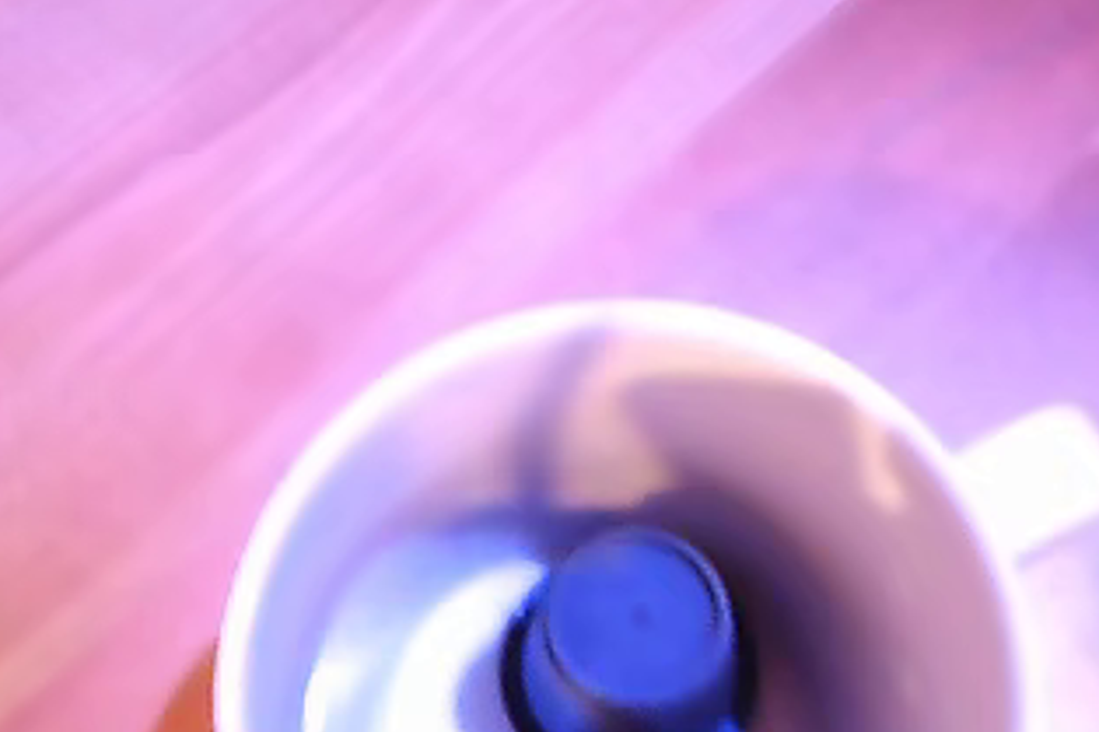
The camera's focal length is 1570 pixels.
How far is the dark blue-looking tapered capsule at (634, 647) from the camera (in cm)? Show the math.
True size ≈ 2.9 cm
Edge pixels: (519, 647), (736, 647)
Size in pixels = 736 − 519 = 217 px
Distance from the camera = focal length × true size / size in pixels = 1570 × 2.9 / 217 = 21.0 cm
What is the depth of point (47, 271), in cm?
24.7
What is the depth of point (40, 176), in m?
0.251
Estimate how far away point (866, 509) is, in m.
0.179
